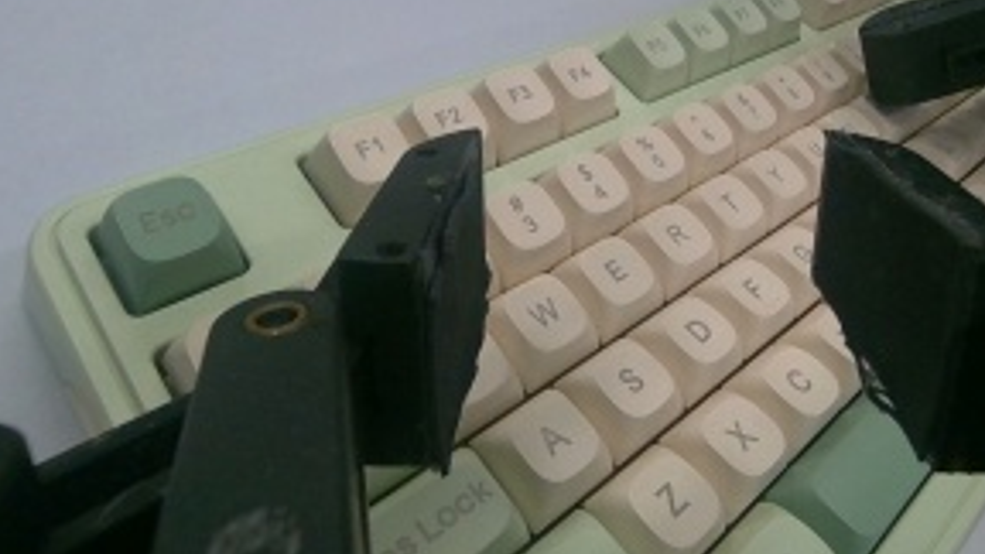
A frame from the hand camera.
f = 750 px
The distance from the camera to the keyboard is 12 cm.
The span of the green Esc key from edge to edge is 2 cm.
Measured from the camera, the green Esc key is 12 cm away.
